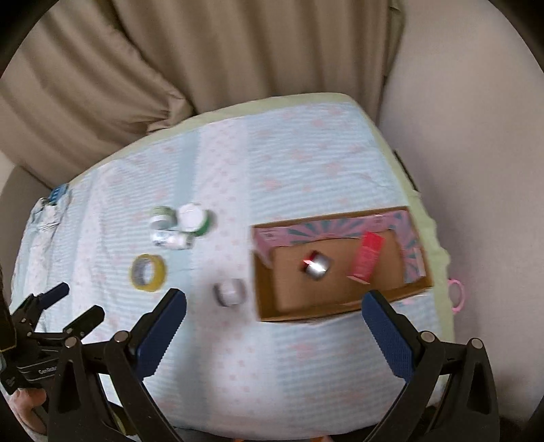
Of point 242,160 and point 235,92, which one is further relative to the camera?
point 235,92

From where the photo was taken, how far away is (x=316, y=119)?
2.026 feet

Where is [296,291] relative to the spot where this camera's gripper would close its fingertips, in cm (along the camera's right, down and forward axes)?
(4.8, 8.8, 29.3)

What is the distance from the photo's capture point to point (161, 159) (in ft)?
2.17

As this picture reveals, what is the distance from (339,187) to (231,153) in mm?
340

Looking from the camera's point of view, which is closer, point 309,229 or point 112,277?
point 309,229

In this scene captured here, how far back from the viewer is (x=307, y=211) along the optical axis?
49.6 centimetres

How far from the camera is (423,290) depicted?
29.1 cm

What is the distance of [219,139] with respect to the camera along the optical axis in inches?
25.41

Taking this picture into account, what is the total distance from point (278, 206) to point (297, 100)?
48.6cm

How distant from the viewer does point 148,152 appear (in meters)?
0.69

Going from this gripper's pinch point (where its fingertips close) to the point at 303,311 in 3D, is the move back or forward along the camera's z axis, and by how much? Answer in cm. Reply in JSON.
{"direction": "forward", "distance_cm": 27.3}

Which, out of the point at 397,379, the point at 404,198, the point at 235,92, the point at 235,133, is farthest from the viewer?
the point at 235,92

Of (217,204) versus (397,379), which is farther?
(217,204)

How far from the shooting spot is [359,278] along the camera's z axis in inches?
14.97

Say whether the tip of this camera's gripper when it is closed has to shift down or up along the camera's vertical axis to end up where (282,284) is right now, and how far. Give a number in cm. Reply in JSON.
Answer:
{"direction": "down", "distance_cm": 7.3}

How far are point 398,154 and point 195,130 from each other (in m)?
0.83

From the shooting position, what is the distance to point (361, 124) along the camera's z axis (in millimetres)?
582

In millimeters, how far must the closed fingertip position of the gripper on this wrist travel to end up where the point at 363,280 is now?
310

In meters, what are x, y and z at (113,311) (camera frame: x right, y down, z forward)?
(-0.468, 0.233, 0.449)

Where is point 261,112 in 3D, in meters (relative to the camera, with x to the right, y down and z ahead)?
(-0.043, -0.434, 0.672)

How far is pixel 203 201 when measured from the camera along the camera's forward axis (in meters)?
0.56

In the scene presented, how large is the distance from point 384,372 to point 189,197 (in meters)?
0.66

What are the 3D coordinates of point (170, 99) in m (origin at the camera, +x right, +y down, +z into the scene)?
(-0.415, -0.532, 0.646)

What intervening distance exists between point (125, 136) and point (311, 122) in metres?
0.93

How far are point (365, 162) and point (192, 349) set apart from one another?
65.0cm

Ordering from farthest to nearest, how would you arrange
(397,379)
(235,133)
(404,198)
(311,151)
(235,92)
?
(235,92) > (235,133) > (311,151) > (404,198) > (397,379)
